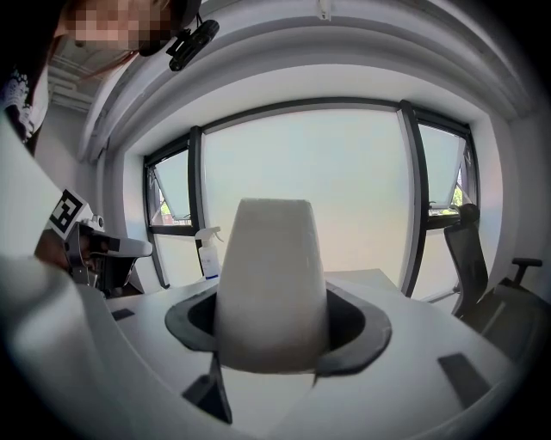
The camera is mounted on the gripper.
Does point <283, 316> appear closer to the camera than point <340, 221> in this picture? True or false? True.
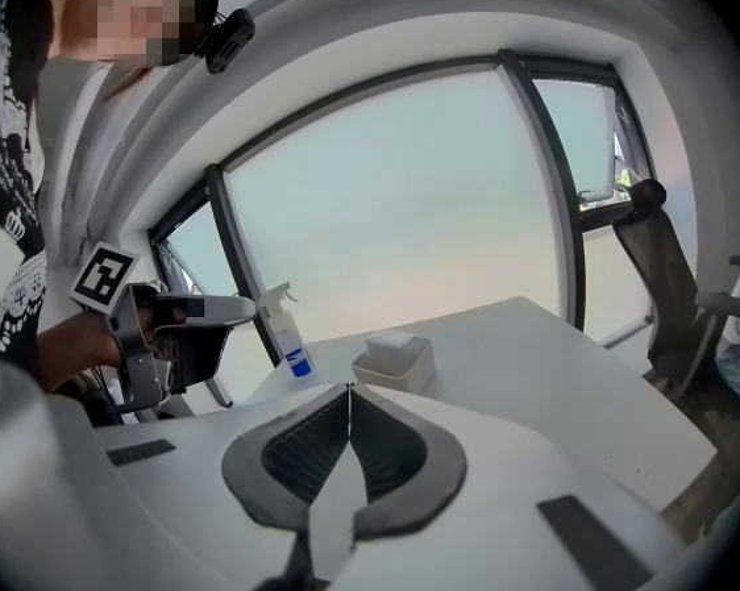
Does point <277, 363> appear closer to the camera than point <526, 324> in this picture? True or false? False.
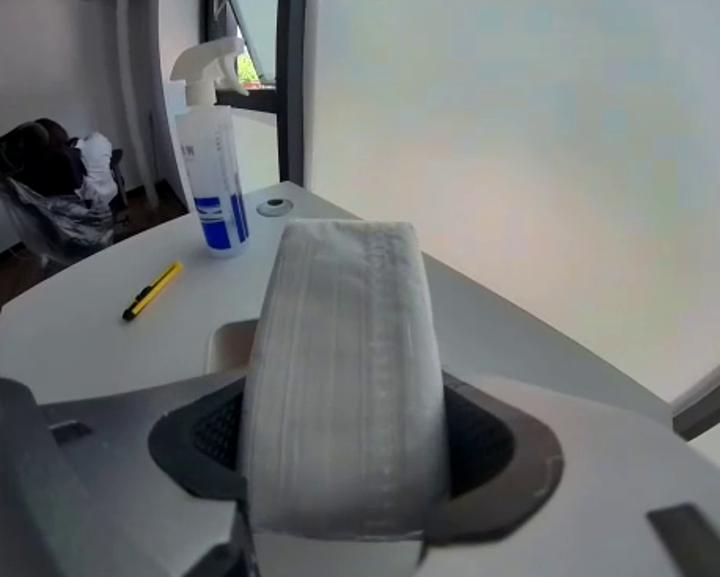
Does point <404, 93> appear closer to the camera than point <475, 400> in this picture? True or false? False.
